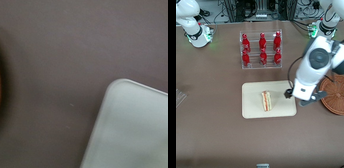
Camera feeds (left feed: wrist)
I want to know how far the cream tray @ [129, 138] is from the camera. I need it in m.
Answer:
0.439 m.
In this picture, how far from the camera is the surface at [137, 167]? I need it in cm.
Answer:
44.1 cm.
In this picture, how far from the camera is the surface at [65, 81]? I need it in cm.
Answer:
45.2 cm.
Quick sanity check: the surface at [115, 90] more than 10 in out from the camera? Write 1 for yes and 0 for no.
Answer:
1
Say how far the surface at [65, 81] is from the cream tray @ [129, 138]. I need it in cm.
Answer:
16.8 cm.
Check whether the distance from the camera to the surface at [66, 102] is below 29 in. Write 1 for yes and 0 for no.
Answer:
1
